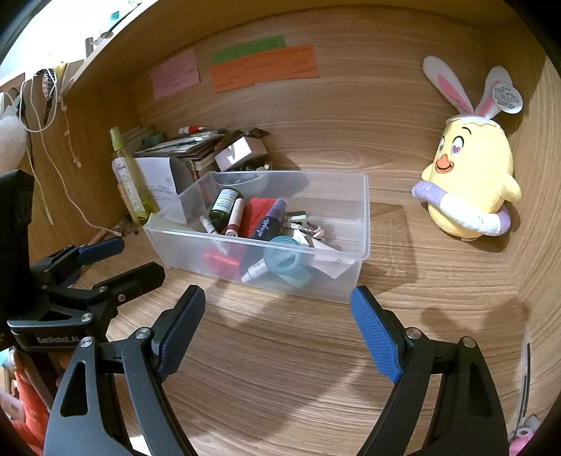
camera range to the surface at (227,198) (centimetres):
31.8
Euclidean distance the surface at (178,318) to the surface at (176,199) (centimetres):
24.4
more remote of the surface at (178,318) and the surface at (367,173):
surface at (367,173)
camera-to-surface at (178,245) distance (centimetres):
23.8
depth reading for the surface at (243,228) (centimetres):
28.0
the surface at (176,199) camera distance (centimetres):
28.7
